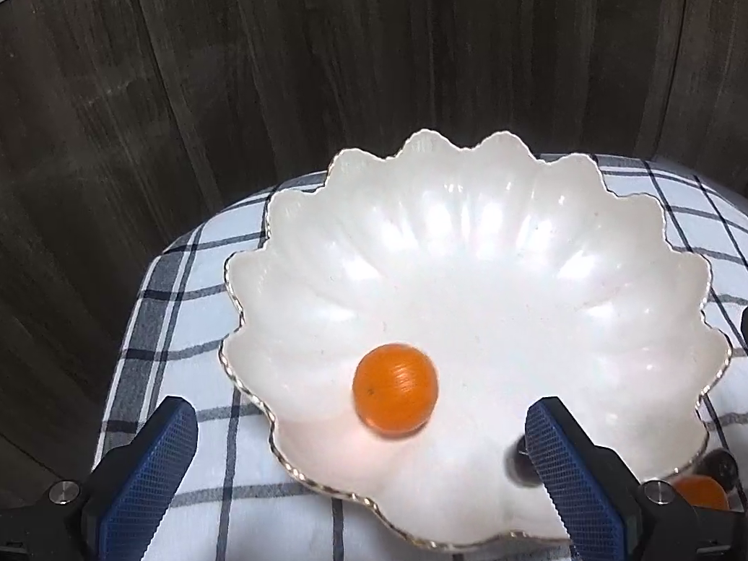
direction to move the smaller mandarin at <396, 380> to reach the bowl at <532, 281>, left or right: right
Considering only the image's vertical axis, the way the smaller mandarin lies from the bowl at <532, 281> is down.
